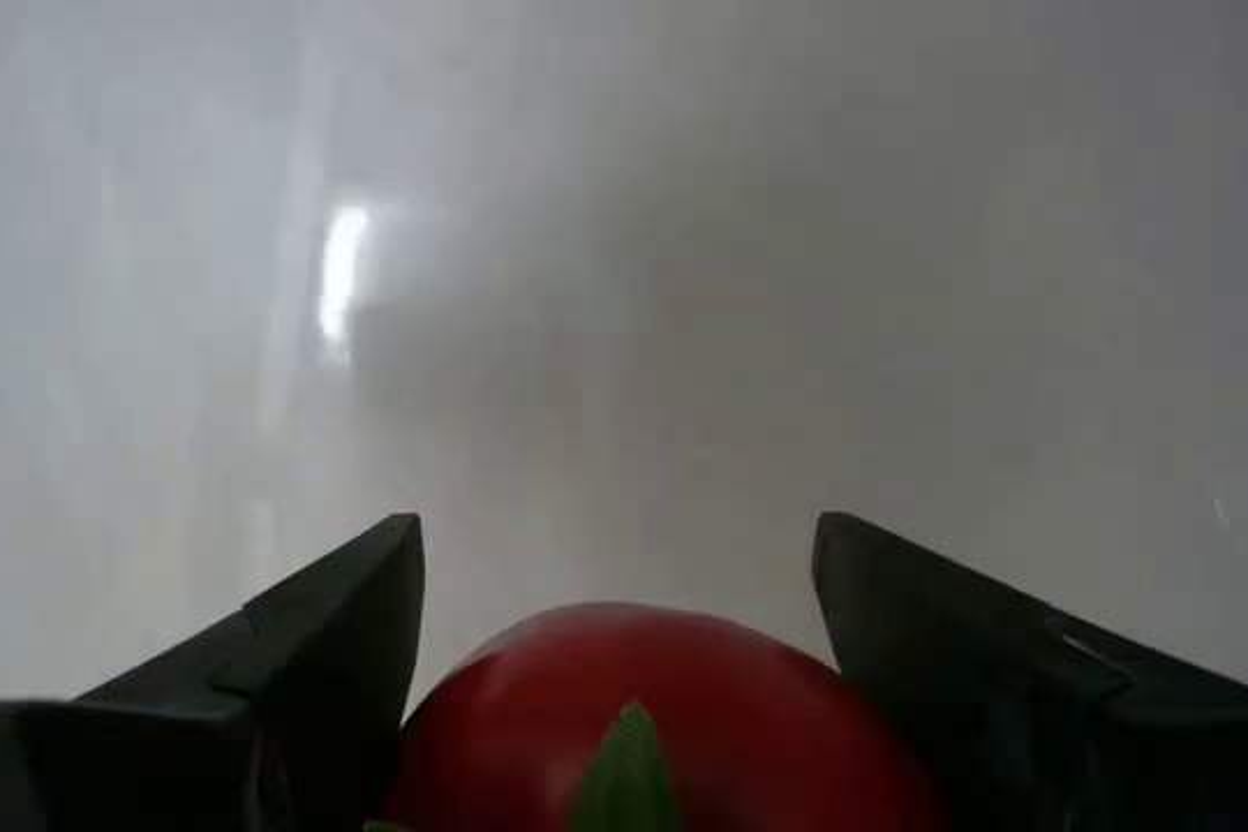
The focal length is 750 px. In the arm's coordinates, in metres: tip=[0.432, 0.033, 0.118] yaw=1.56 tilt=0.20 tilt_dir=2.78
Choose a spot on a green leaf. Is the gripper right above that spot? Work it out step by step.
Green leaf: at (625, 798)
Going straight down, the gripper lands at: (621, 553)
Error right in the picture ~ -0.007 m
Error up in the picture ~ -0.006 m
Picture right, in the arm's axes = (cos(yaw), sin(yaw)) = (cos(1.56), sin(1.56)) = (0.011, 1.000)
Picture up, in the arm's axes = (-sin(yaw), cos(yaw)) = (-1.000, 0.011)
Move = error right * picture right + error up * picture up = -0.007 * (0.011, 1.000) + (-0.006) * (-1.000, 0.011) = (0.006, -0.007) m
New position = tip + move = (0.432, 0.033) + (0.006, -0.007) = (0.438, 0.026) m
Distance to move = sqrt(0.006**2 + (-0.007)**2) = 0.009 m
Lined up (within 0.02 m)? 0.009 < 0.02, so yes
